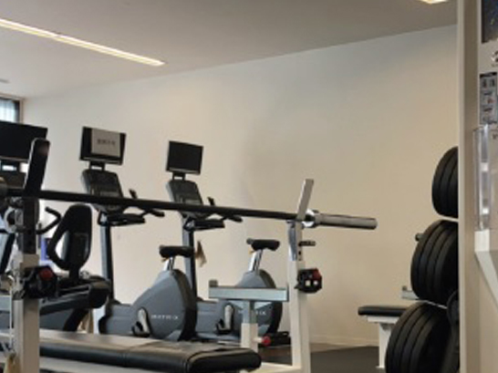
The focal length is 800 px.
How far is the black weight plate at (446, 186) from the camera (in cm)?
332.6
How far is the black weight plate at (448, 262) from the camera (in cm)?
341.8
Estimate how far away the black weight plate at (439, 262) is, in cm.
344.1
